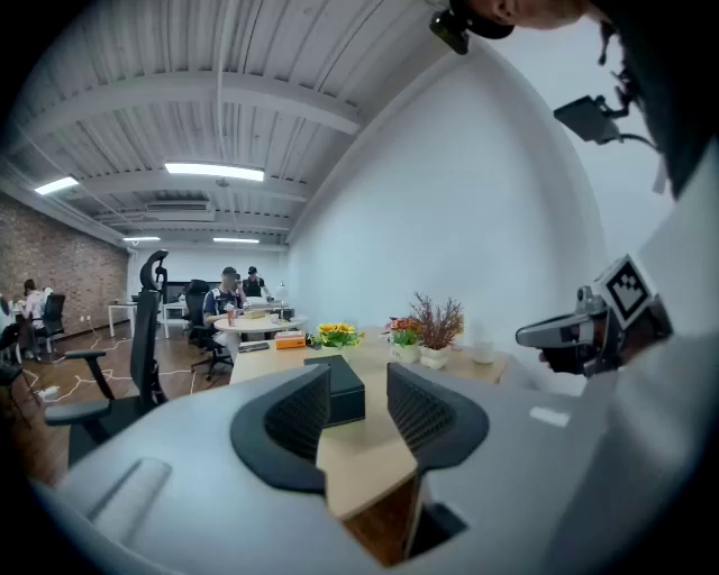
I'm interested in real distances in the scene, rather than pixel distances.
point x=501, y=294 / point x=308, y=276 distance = 298.6 cm.
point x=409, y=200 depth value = 112.8 cm.
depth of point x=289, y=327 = 144.4 cm.
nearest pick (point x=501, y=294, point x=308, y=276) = Point x=501, y=294.
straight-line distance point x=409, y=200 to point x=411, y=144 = 48.3 cm.
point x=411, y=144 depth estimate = 105.4 cm.
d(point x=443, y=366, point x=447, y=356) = 4.4 cm.
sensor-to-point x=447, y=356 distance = 58.6 cm.
